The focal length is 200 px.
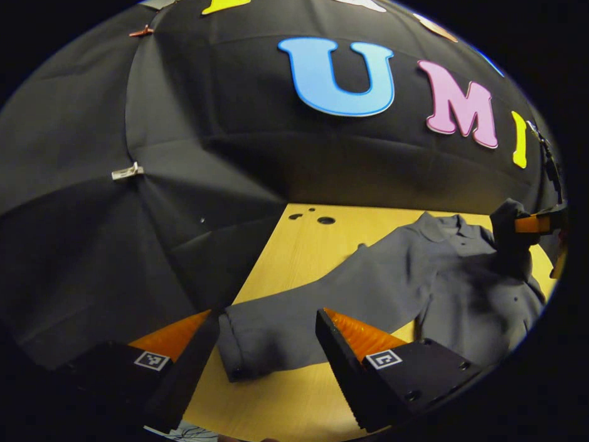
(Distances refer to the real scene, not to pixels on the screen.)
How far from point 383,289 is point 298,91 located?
21.76 inches

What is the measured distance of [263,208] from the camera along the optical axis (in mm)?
685

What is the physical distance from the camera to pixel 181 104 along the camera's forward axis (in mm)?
441

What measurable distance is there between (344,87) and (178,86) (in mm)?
488

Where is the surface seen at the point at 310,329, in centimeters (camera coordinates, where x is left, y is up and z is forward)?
(-2.7, -16.1, 23.0)

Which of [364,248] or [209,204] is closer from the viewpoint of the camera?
[364,248]

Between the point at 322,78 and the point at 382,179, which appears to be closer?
the point at 322,78

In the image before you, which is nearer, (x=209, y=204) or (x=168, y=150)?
(x=168, y=150)

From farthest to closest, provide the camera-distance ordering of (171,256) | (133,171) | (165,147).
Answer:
(171,256)
(165,147)
(133,171)

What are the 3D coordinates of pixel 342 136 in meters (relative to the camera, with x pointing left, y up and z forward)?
(-0.144, 0.272, 0.520)

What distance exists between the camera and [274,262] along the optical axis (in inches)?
15.71

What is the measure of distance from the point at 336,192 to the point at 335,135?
22.0cm

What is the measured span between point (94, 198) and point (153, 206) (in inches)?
7.62

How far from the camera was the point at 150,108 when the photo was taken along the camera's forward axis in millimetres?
382

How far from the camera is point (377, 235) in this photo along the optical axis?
50.1cm

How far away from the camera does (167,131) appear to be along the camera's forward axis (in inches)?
17.65

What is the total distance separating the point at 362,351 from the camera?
0.078m

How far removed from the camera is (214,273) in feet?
2.061

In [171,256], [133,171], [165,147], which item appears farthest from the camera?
[171,256]

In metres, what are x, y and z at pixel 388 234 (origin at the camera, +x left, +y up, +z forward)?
(-0.244, -0.038, 0.478)

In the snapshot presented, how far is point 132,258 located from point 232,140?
49.1 cm

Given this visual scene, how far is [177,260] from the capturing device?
54.2cm

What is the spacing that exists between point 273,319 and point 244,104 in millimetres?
586
